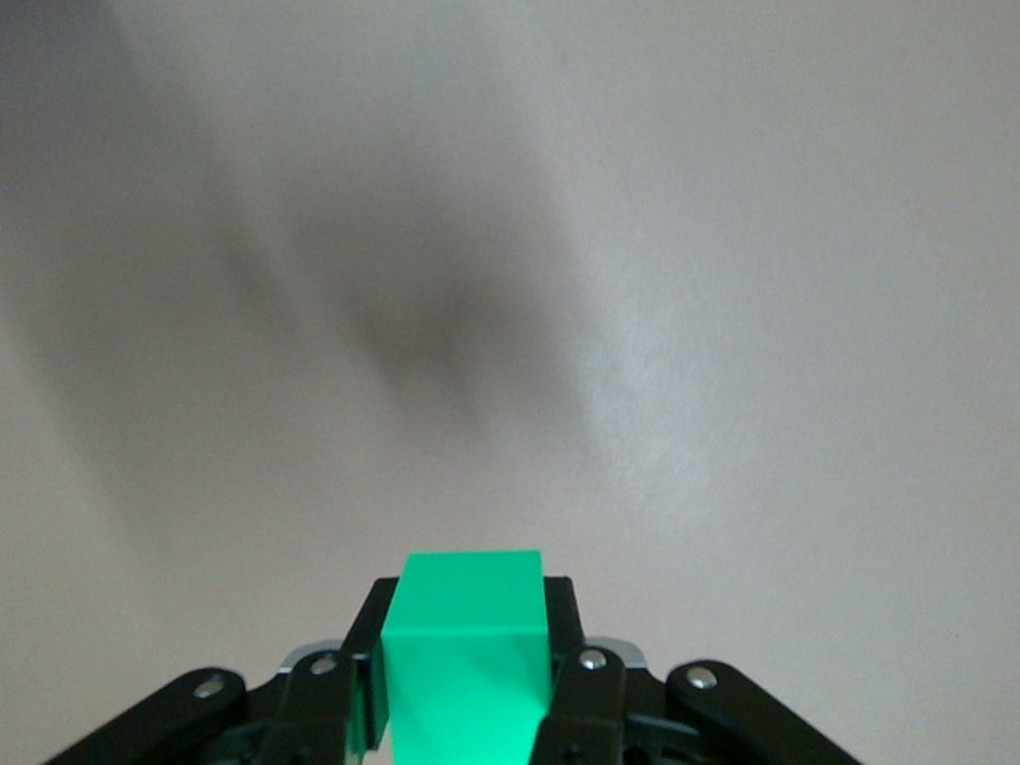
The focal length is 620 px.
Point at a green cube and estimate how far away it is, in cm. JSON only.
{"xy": [466, 630], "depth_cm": 12.2}
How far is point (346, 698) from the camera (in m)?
0.105
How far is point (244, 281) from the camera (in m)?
0.313
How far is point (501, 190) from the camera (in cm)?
30.0
